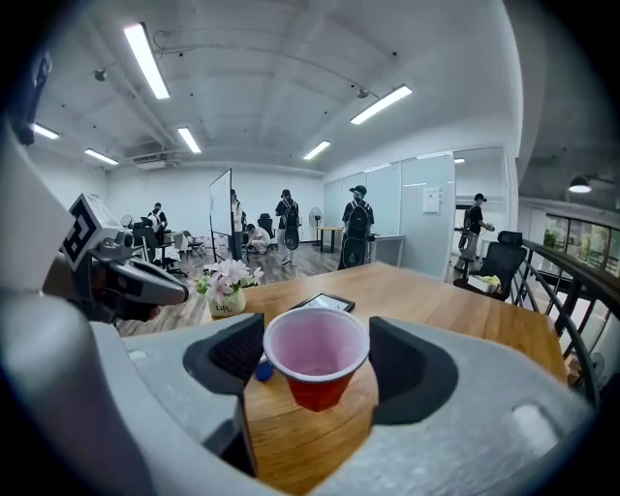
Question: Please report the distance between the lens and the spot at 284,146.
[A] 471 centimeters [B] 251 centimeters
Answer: A

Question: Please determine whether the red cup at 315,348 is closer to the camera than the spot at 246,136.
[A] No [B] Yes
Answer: B

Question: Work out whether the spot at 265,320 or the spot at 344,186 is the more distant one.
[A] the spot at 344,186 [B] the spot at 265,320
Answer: A

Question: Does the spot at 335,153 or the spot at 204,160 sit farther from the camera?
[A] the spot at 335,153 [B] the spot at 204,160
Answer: A

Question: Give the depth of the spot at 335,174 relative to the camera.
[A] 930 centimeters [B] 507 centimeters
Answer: B

